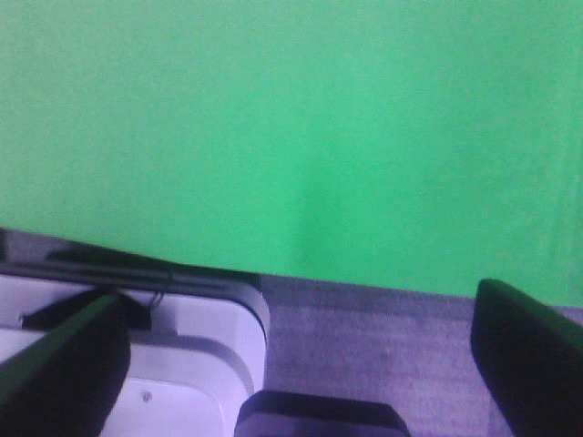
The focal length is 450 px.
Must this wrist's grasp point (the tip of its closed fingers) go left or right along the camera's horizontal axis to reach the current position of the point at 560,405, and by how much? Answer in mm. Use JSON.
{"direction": "right", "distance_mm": 50}

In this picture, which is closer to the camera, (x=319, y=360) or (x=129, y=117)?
(x=129, y=117)

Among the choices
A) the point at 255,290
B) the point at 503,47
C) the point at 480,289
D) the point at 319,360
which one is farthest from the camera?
the point at 319,360

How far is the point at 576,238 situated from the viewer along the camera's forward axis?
26.8 cm

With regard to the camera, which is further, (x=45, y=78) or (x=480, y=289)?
(x=45, y=78)

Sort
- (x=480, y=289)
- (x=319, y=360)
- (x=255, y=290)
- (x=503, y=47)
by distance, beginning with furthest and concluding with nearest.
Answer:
(x=319, y=360) > (x=255, y=290) > (x=503, y=47) > (x=480, y=289)

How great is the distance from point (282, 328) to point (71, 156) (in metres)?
0.467

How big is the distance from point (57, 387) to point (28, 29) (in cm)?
24.6

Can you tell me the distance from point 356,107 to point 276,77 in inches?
1.95

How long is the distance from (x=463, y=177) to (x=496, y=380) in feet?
0.576

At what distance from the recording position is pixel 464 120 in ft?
0.865

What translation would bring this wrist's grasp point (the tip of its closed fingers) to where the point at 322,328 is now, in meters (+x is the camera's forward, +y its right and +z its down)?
(0.550, 0.044, 0.155)

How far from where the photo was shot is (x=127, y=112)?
26.9 cm

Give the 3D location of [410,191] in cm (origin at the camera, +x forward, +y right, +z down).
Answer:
(26.9, 7.0, -0.6)

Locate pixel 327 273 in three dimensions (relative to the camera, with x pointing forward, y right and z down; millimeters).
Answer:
(276, 22, 44)

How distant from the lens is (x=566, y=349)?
8.4 centimetres

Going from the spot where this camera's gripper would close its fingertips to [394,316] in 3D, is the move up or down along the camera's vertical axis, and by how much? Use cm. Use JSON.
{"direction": "down", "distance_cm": 13.6}

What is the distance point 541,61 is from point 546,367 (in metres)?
0.221

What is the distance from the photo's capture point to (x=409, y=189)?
10.59 inches

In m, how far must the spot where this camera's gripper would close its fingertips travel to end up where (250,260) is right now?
0.159

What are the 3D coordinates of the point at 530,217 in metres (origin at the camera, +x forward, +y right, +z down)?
(0.268, 0.139, 0.009)

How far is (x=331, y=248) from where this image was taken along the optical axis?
0.900 ft

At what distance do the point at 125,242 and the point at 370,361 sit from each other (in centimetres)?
49.8

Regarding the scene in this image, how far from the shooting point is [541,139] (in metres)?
0.263

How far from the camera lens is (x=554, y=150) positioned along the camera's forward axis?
0.264 meters

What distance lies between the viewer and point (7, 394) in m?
0.074

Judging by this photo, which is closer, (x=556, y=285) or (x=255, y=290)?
(x=556, y=285)
